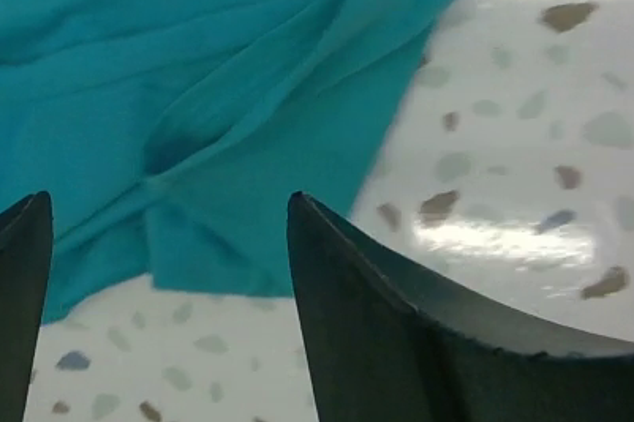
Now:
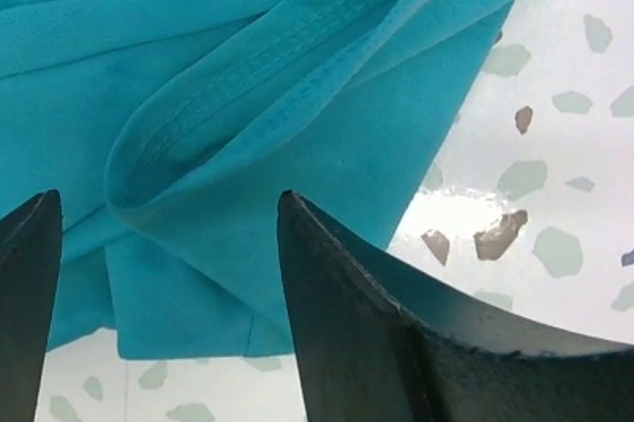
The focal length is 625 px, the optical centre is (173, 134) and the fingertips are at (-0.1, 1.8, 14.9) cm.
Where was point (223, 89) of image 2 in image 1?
[219, 99]
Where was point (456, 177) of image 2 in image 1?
[401, 165]
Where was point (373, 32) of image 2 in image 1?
[307, 62]
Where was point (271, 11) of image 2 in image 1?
[250, 45]
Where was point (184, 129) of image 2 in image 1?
[193, 127]
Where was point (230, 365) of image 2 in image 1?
[238, 305]
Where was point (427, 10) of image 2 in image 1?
[350, 46]
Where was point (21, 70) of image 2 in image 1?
[86, 86]
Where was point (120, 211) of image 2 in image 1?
[151, 180]
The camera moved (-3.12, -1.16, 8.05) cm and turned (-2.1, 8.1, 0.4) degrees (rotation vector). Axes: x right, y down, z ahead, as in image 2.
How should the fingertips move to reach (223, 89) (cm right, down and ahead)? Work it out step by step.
In image 1: (219, 99)
Lens distortion: small
With the camera's turn undone = (219, 99) rotated by (2.1, -8.1, -0.4) degrees = (130, 76)
Disparity in x = 130 - 223 = -93 px
Pixels from centre = 130 - 173 = -43 px
Depth = (focal length × move right - pixels from centre × move ahead) / disparity = (625 × (-3.12) - (-43) × 8.05) / (-93) = (-1950 - (-346.15)) / (-93) = -1603.85 / (-93) = 17.2 cm
Right of the camera = (x - centre x) × depth / focal length = (223 - 173) × 17.2 / 625 = 1.4 cm
Down from the camera = (y - centre y) × depth / focal length = (89 - 134) × 17.2 / 625 = -1.2 cm
Offset = (right, down, depth) - fingertips = (1.4, -1.2, 17.2) - (-0.1, 1.8, 14.9) = (1.5, -3.0, 2.3) cm
If I closed now, would that point be between the fingertips? no
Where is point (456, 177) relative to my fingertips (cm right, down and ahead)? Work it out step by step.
In image 1: (401, 165)
Lens distortion: small
With the camera's turn undone = (401, 165) rotated by (2.1, -8.1, -0.4) degrees = (305, 140)
Disparity in x = 305 - 456 = -151 px
Pixels from centre = 305 - 173 = 132 px
Depth = (focal length × move right - pixels from centre × move ahead) / disparity = (625 × (-3.12) - 132 × 8.05) / (-151) = (-1950 - 1062.6) / (-151) = -3012.6 / (-151) = 20.0 cm
Right of the camera = (x - centre x) × depth / focal length = (456 - 173) × 20.0 / 625 = 9.1 cm
Down from the camera = (y - centre y) × depth / focal length = (177 - 134) × 20.0 / 625 = 1.4 cm
Offset = (right, down, depth) - fingertips = (9.1, 1.4, 20.0) - (-0.1, 1.8, 14.9) = (9.2, -0.4, 5.1) cm
If I closed now, would that point be between the fingertips? no
